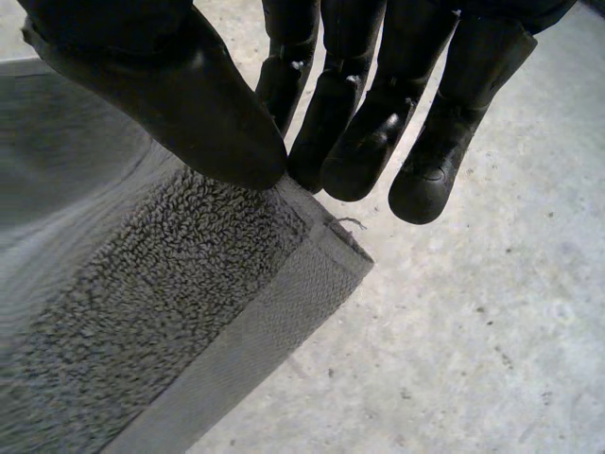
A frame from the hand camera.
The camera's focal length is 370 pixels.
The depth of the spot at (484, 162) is 0.59 m.
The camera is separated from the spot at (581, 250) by 0.54 m.
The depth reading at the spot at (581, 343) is 0.49 m.
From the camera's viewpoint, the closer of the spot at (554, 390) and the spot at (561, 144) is the spot at (554, 390).
